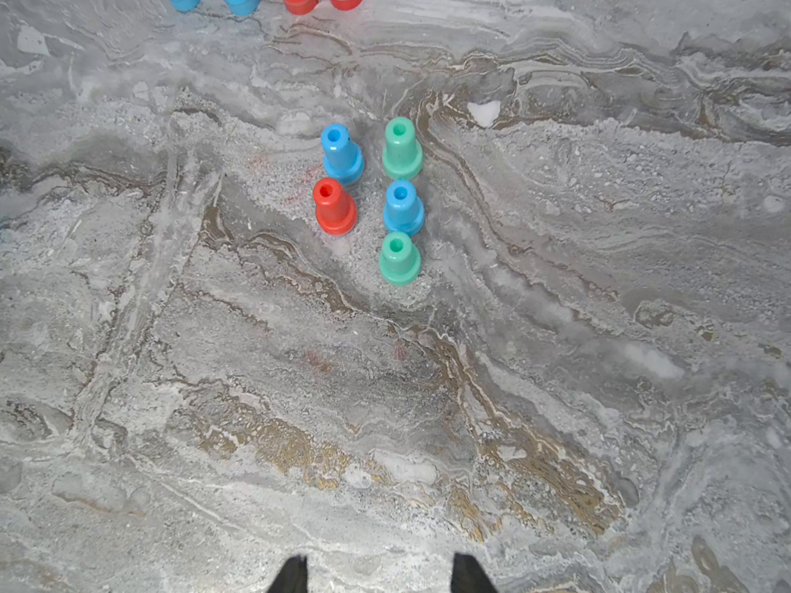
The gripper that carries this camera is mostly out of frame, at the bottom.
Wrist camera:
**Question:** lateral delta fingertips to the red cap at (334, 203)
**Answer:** left: 3 centimeters

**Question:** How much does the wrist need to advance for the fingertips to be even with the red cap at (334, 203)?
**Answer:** roughly 19 centimeters

